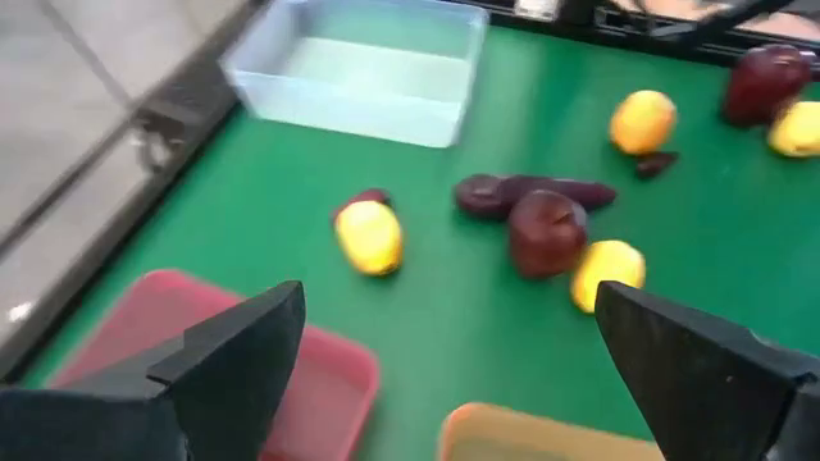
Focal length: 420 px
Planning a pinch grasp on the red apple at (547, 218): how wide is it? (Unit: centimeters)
around 5.9 cm
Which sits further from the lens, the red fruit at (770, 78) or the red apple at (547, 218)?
the red fruit
